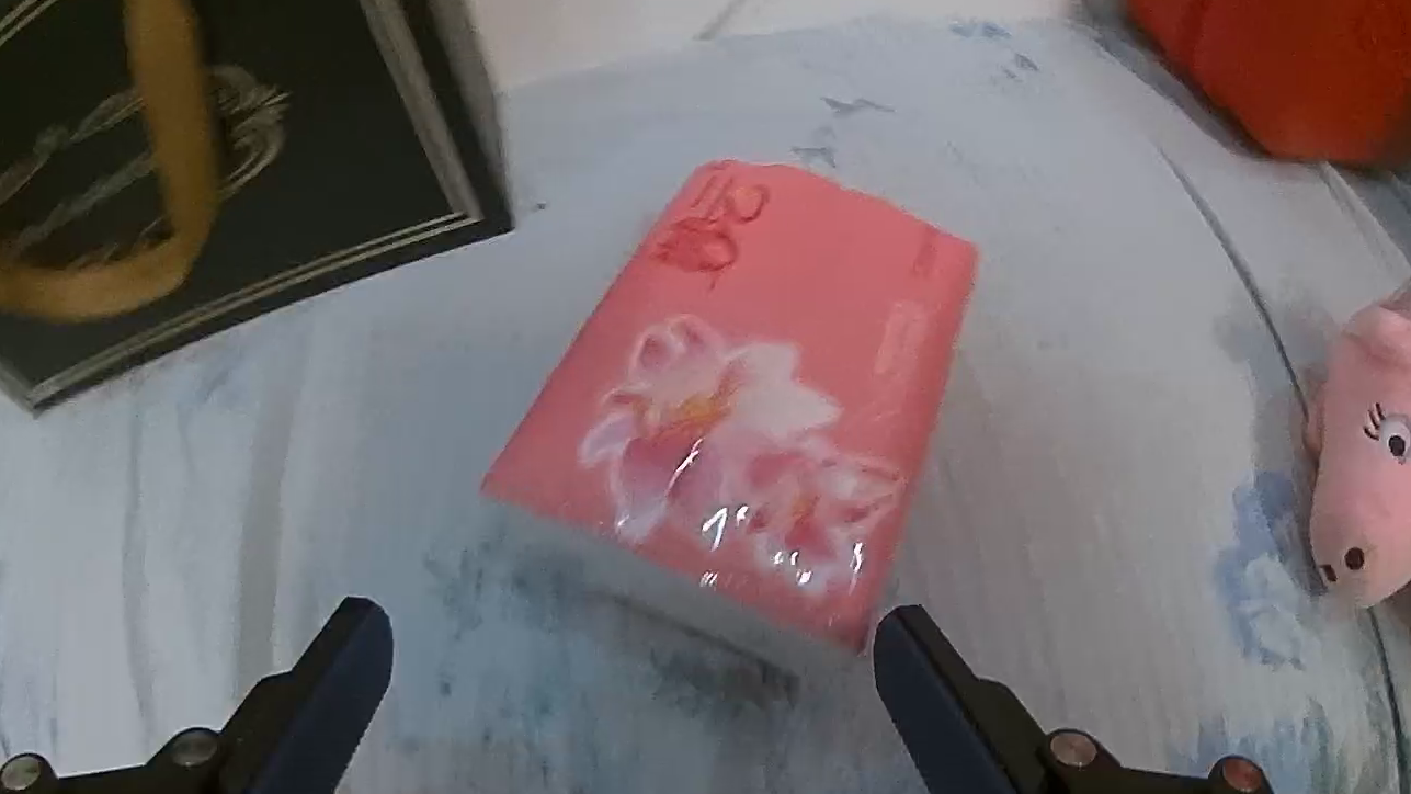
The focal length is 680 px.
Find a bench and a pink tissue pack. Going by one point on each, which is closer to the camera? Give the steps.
Bench: pixel (213, 515), depth ≈ 20.6 cm
Pink tissue pack: pixel (744, 397), depth ≈ 13.5 cm
Depths: 13.5 < 20.6
Answer: pink tissue pack
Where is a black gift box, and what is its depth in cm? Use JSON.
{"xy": [181, 79], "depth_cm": 14.6}
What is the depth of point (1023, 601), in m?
0.159
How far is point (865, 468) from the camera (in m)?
0.128
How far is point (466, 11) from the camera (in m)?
0.246
